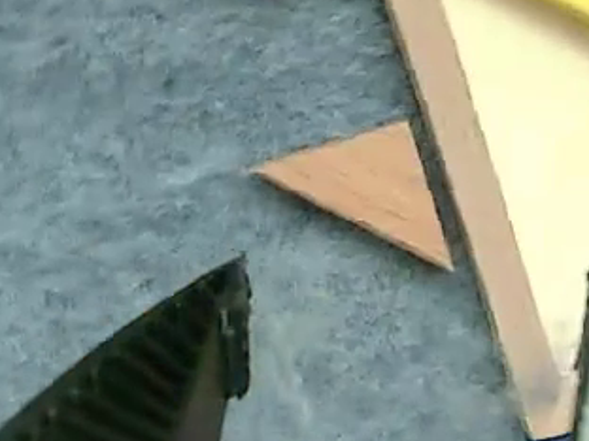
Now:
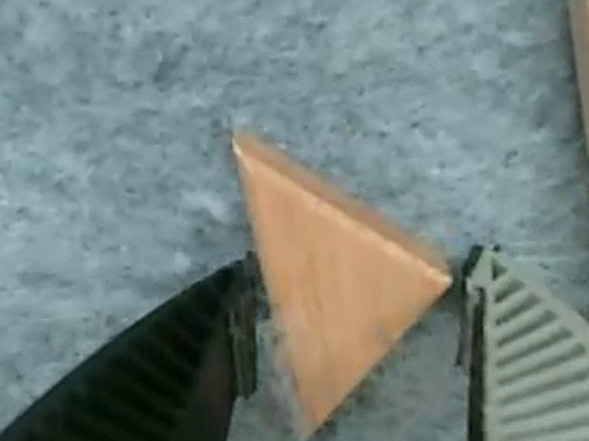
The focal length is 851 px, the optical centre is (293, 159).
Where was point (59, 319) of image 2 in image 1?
[103, 257]
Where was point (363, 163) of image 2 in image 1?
[291, 133]
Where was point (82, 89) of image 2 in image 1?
[120, 96]
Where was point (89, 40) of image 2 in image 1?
[126, 67]
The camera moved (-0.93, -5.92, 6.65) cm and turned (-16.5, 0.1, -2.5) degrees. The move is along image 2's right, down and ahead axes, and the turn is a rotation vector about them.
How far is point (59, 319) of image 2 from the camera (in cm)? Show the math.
Match in image 1: (103, 257)
Lens distortion: small
Without the rotation = (103, 257) rotated by (16.5, -0.1, 2.5) degrees = (101, 1)
Disparity in y = 1 − 319 = -318 px
Pixels from centre = 1 − 159 = -158 px
Depth = (focal length × move down − pixels from centre × move ahead) ÷ disparity = (851 × (-5.92) − (-158) × 6.65) ÷ (-318) = (-5037.92 − (-1050.7)) ÷ (-318) = -3987.22 ÷ (-318) = 12.5 cm
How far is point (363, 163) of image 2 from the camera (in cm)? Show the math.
Match in image 1: (291, 133)
Lens distortion: small
Without the rotation = (291, 133) rotated by (16.5, -0.1, 2.5) degrees = (296, -122)
Disparity in y = -122 − 163 = -285 px
Pixels from centre = -122 − 159 = -281 px
Depth = (focal length × move down − pixels from centre × move ahead) ÷ disparity = (851 × (-5.92) − (-281) × 6.65) ÷ (-285) = (-5037.92 − (-1868.65)) ÷ (-285) = -3169.27 ÷ (-285) = 11.1 cm
